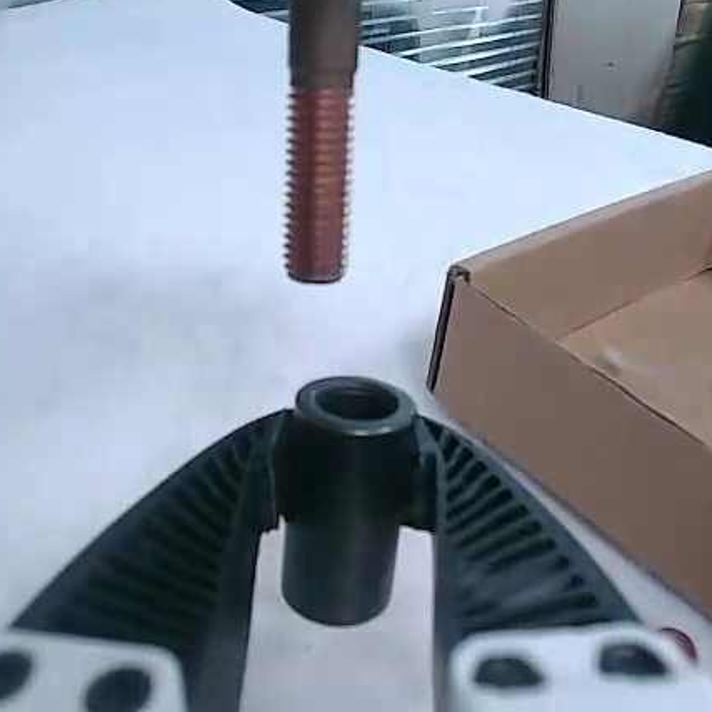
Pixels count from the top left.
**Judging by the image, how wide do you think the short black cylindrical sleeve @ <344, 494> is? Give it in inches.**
roughly 0.8 inches

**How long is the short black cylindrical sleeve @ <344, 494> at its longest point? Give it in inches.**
About 1.5 inches, I think.

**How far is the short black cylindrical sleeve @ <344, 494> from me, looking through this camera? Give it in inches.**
4.5 inches, roughly.

